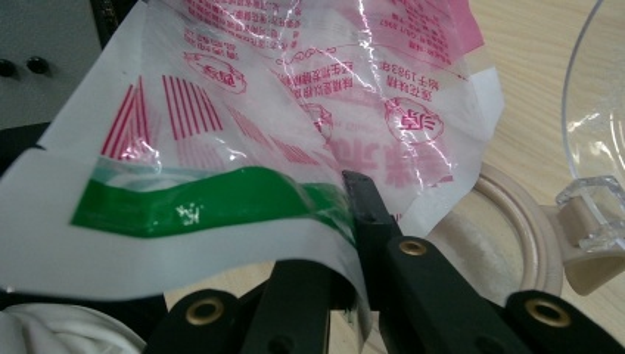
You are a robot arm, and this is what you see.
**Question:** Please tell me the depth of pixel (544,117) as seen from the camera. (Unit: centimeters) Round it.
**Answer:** 23 centimeters

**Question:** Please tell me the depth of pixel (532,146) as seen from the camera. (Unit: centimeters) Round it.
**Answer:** 22 centimeters

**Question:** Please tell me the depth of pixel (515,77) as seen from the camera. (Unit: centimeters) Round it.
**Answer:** 26 centimeters

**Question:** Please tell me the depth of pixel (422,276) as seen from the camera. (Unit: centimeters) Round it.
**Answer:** 6 centimeters

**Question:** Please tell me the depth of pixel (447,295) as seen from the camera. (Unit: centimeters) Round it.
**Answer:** 6 centimeters

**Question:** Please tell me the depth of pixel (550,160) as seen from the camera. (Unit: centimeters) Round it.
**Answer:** 21 centimeters

